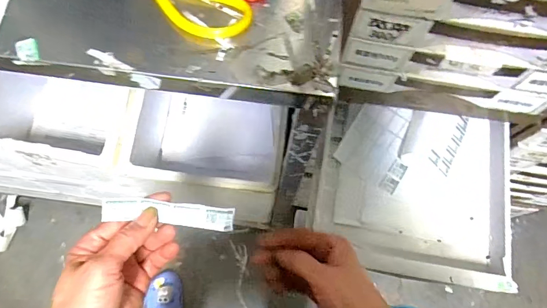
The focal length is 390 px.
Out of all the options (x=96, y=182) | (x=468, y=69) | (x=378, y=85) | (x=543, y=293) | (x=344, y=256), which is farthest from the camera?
(x=543, y=293)

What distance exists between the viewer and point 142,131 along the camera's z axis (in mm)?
962

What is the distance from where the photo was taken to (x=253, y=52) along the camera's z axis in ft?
1.18

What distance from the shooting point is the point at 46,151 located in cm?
75.9

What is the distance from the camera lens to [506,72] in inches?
17.43

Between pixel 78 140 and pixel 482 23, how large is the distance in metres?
0.84

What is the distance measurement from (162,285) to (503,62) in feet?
3.43

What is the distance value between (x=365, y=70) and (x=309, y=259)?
9.72 inches

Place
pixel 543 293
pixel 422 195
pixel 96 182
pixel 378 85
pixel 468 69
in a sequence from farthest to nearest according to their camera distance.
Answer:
pixel 543 293
pixel 96 182
pixel 422 195
pixel 378 85
pixel 468 69

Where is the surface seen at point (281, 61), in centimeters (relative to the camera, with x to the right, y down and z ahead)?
(0.8, -8.4, 35.6)

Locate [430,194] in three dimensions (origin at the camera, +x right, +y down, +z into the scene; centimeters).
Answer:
(22.8, 5.9, 56.9)

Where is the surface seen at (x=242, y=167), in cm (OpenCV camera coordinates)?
(-8.1, 3.6, 103.0)

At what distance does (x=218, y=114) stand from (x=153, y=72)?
639 millimetres

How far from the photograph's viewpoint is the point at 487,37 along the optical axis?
0.41 metres

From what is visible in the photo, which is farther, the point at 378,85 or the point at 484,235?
the point at 484,235

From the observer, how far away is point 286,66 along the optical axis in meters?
0.35

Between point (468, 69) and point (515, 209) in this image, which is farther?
point (515, 209)

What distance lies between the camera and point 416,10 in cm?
36.3

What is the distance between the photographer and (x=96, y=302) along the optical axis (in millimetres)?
285

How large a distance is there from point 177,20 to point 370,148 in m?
0.35

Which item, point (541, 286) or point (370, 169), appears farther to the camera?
point (541, 286)

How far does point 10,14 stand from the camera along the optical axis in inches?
14.62

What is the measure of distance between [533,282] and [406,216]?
111.8 cm
